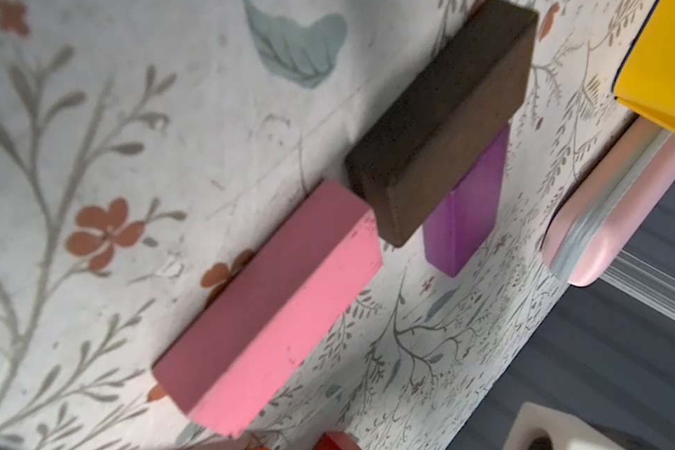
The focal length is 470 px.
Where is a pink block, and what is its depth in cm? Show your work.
Pixel: (237, 355)
Endpoints: (186, 413), (369, 206)
Size in pixels = sqrt((369 - 186)^2 + (413 - 206)^2) = 276 px
Real size: about 5.9 cm
Depth = focal length * real size / size in pixels = 470 * 5.9 / 276 = 10.0 cm
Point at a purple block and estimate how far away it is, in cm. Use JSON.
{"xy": [456, 229], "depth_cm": 16.3}
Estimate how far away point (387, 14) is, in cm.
10.1
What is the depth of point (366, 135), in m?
0.117
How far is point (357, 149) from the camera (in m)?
0.117
